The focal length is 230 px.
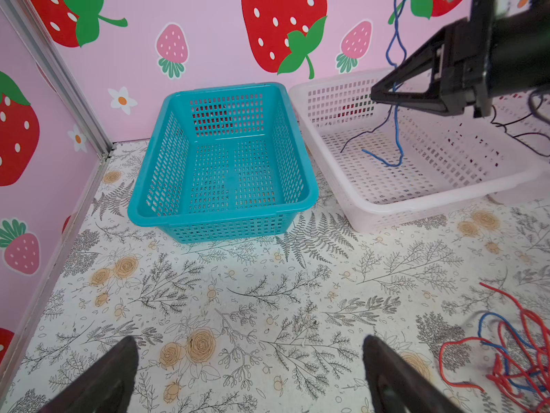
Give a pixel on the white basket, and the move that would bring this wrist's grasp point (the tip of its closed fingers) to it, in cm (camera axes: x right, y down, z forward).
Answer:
(395,209), offset (15.8, -5.1, 21.1)

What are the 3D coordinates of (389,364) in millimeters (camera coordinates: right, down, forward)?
(37, 49, 78)

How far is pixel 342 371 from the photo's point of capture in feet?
0.918

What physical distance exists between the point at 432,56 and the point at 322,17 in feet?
1.155

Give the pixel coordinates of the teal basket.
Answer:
(224, 214)

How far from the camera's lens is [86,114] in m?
0.519

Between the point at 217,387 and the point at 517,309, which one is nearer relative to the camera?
the point at 217,387

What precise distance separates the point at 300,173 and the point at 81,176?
0.523m

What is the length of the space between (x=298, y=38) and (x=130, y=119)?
44.4cm

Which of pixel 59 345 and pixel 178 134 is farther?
pixel 178 134

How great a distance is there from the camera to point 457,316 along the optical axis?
0.326 meters

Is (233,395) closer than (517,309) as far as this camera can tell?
Yes

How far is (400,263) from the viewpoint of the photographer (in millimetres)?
372

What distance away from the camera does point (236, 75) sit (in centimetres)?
55.2

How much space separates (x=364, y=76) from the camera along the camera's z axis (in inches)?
21.25

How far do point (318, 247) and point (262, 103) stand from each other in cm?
33.9

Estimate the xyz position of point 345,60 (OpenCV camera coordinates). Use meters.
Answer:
(0.163, -0.319, 0.578)

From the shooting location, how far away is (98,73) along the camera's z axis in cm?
49.0

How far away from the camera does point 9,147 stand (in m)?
0.350
